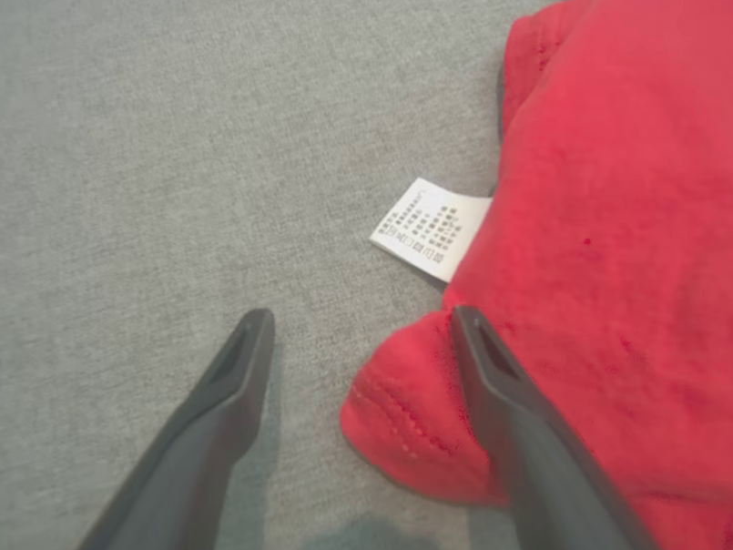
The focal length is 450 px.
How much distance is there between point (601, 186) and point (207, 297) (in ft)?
0.328

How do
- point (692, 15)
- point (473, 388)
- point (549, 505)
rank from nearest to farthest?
1. point (549, 505)
2. point (473, 388)
3. point (692, 15)

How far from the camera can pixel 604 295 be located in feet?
0.301

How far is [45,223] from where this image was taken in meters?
0.132

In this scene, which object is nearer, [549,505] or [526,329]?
[549,505]

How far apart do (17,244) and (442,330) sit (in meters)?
0.124

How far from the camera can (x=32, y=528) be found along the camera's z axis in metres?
0.099

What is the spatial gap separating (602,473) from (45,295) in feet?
0.448

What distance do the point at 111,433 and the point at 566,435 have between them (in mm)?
99

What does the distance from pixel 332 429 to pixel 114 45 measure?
0.167 metres

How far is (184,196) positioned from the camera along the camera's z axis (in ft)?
0.442

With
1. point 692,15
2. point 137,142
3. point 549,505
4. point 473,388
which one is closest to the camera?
point 549,505

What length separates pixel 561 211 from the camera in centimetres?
10.0

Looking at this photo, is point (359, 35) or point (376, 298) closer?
point (376, 298)

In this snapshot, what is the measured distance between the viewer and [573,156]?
0.102 meters

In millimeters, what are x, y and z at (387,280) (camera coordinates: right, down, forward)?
(5, 2, 122)

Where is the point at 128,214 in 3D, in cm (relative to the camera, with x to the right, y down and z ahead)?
(-7.1, -1.8, 13.2)

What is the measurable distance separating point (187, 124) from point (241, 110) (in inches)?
0.73

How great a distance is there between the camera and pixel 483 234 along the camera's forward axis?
10.8 centimetres

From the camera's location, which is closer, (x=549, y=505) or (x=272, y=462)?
(x=549, y=505)

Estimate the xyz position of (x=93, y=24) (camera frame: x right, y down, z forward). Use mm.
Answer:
(-113, -104, 178)

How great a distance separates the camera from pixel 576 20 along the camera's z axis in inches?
5.27

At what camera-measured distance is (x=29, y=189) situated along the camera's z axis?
138mm
